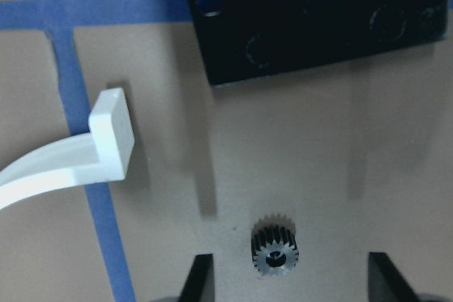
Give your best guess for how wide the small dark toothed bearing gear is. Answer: Close to 2.1 centimetres.
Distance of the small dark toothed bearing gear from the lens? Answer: Somewhere near 16.8 centimetres.
